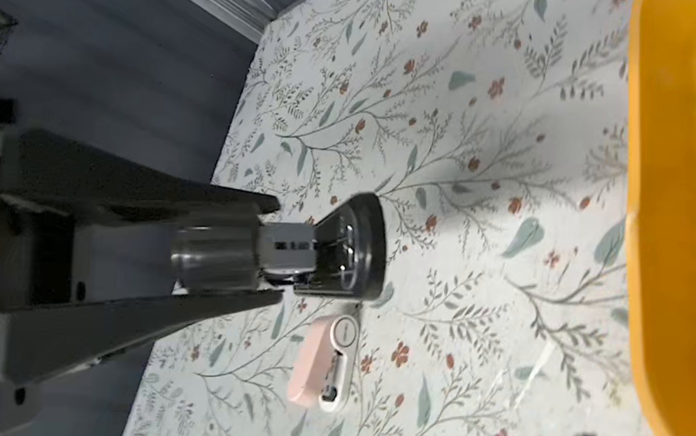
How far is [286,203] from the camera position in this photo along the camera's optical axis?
0.589m

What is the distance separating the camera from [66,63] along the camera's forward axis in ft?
2.445

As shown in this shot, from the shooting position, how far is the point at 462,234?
363 mm

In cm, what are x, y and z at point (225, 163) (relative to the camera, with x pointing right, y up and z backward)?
(-16.0, 7.2, -76.5)

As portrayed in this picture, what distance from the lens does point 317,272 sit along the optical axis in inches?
7.47

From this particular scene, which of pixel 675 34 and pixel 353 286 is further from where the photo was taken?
pixel 675 34

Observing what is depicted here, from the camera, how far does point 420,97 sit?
45.9cm

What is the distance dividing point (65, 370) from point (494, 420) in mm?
215

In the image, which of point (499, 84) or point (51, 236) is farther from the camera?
point (499, 84)

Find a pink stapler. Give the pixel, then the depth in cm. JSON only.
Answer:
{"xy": [321, 365], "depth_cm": 39.7}

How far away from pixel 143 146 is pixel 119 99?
0.066m

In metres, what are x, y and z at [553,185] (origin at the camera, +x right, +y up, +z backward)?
(0.132, 0.020, -0.312)

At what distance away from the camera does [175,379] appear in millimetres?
648

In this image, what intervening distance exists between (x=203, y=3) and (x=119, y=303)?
764mm

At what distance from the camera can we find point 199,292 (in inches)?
7.28

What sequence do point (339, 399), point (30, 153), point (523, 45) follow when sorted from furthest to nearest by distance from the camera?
point (339, 399)
point (523, 45)
point (30, 153)

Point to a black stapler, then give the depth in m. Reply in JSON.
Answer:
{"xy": [354, 244], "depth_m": 0.184}

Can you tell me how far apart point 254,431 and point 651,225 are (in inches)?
15.43

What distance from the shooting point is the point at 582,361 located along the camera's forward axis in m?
0.261
